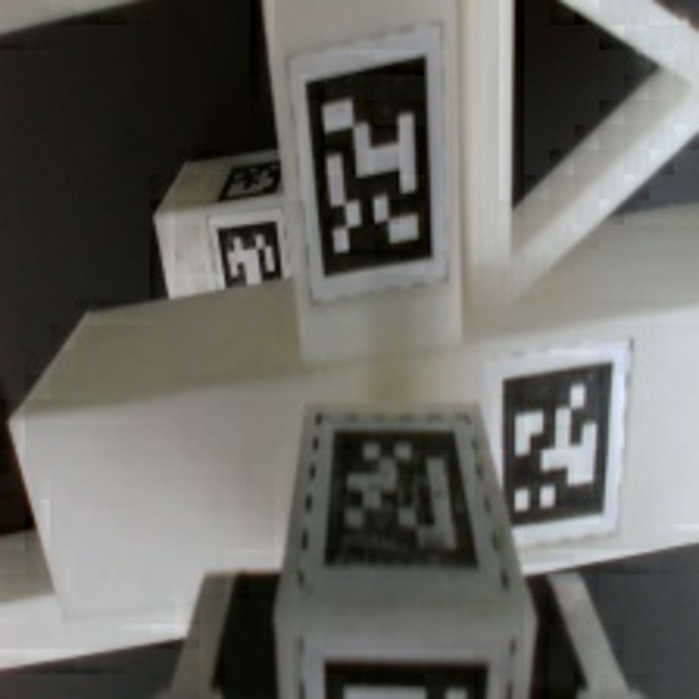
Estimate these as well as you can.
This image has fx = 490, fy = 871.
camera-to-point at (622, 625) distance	23 centimeters
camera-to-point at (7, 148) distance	19 centimeters
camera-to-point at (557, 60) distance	17 centimeters
